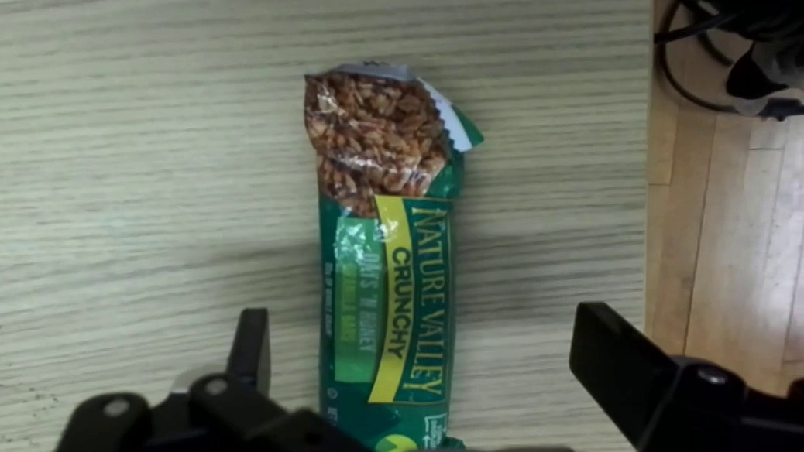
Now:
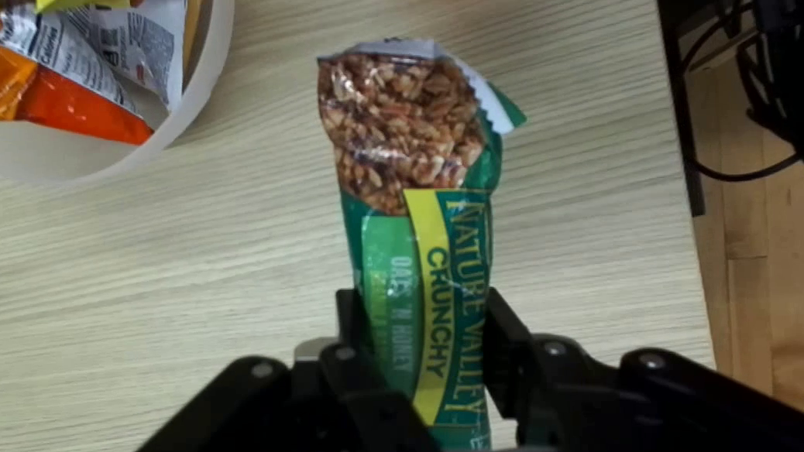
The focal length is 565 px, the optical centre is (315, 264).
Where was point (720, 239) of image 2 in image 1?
hidden
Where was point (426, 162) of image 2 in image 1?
moved
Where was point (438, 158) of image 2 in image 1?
moved
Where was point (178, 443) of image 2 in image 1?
on the gripper
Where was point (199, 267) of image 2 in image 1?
out of view
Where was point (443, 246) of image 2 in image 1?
moved
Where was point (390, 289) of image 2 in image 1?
moved
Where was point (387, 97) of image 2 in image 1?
moved
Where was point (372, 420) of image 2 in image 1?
on the gripper
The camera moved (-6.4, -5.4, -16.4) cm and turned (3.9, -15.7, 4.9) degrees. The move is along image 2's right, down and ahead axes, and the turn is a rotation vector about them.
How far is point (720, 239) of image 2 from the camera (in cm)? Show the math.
In image 1: hidden, so can't triangulate
Estimated depth ≈ 93.1 cm
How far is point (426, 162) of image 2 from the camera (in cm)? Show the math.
In image 1: it moved, so can't triangulate
Estimated depth ≈ 14.5 cm
